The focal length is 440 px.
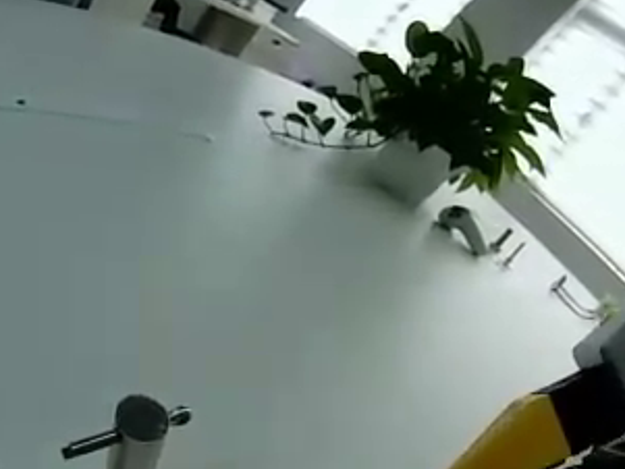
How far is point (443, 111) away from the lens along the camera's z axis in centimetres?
72.7

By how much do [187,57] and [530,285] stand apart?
932mm

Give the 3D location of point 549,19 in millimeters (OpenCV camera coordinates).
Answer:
(1347, -1461, 2278)

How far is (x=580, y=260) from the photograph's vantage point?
1.987 meters

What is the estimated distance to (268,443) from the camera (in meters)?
0.225

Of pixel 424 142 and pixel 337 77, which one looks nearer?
pixel 424 142

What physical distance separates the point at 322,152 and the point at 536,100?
0.396 m

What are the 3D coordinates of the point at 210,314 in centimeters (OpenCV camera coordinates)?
(-7.1, 5.1, 29.2)

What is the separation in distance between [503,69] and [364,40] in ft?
9.713

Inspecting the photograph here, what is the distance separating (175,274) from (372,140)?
57.7cm

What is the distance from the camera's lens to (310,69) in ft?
12.061

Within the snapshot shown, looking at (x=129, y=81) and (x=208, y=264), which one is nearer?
(x=208, y=264)

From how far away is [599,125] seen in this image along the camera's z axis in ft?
6.660

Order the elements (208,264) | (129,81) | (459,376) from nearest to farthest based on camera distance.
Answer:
(208,264) → (459,376) → (129,81)

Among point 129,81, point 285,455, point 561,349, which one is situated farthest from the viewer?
point 561,349

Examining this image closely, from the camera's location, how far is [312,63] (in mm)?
3681

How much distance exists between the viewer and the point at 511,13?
2445 millimetres

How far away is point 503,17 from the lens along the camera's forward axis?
2.480 m

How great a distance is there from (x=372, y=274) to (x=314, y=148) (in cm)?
37.4

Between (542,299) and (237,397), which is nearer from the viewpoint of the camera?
(237,397)

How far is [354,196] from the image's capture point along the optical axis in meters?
0.690

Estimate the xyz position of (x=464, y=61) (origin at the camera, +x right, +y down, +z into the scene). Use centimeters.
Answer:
(25.7, -33.6, 74.7)

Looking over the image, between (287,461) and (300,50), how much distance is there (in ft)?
13.051
